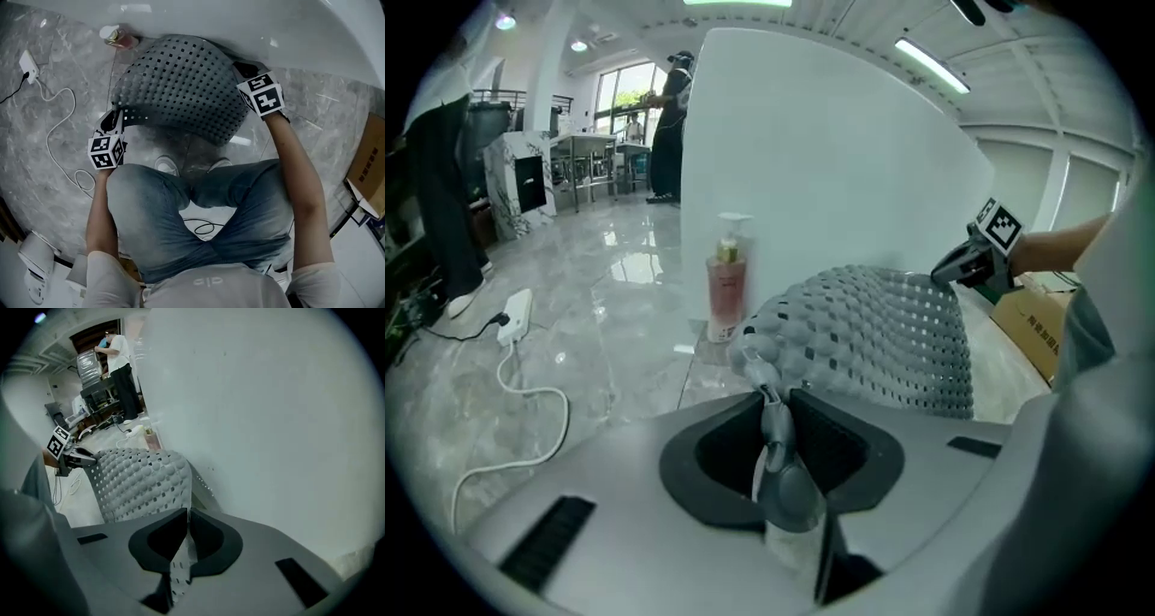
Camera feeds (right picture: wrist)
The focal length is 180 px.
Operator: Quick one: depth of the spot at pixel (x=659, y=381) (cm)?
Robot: 26.7 centimeters.
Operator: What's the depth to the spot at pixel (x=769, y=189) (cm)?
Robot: 26.9 centimeters.
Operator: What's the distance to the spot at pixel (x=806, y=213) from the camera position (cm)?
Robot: 29.6 centimeters.
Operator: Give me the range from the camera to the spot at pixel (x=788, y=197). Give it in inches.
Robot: 10.9 inches.
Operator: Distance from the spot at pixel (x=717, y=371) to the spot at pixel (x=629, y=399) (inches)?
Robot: 6.2 inches.
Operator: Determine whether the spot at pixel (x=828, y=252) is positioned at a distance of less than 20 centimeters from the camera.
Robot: No.
